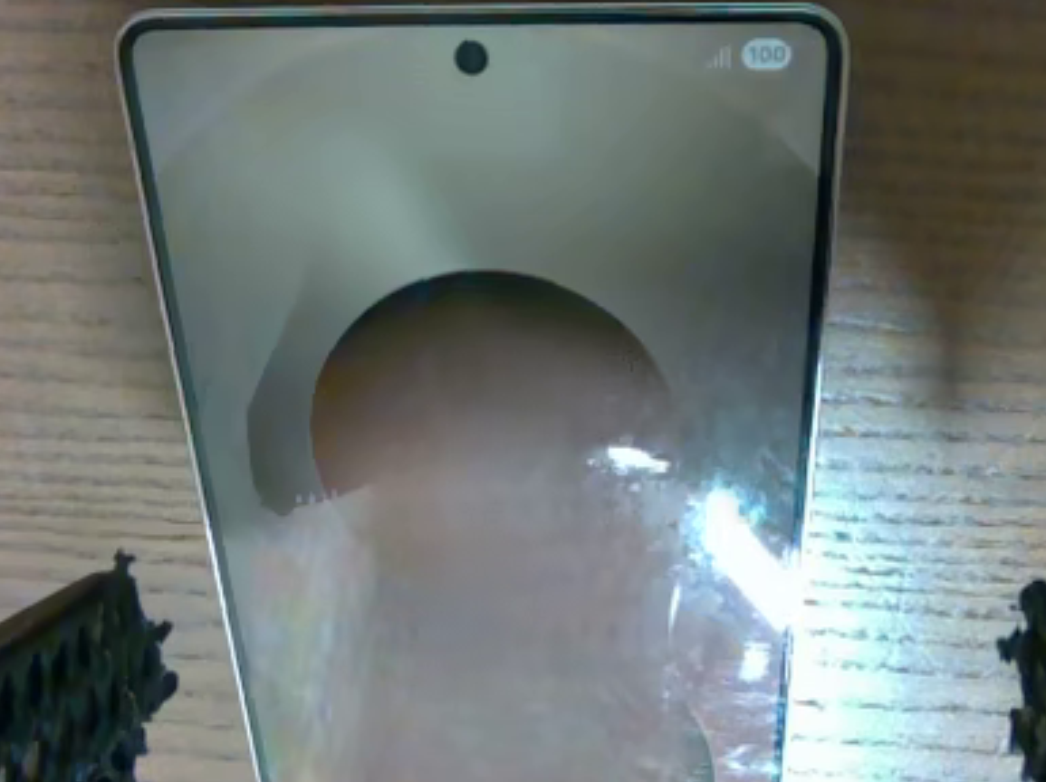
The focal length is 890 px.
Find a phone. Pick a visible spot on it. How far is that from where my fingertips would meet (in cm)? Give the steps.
Where the fingertips would meet: at (596, 631), depth ≈ 9.5 cm
Phone: at (493, 199), depth ≈ 9.6 cm
Forward = object depth - fingertip depth = 9.6 - 9.5 = 0.1 cm
Right of the fingertips ≈ -1.1 cm
Down from the fingertips ≈ -4.7 cm
Straight-line distance = √(forward² + right² + down²) = √(0.1² + (-1.1)² + (-4.7)²) = 4.8 cm
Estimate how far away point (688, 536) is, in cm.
11.2
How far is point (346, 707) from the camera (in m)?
0.123
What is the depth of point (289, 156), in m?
0.095
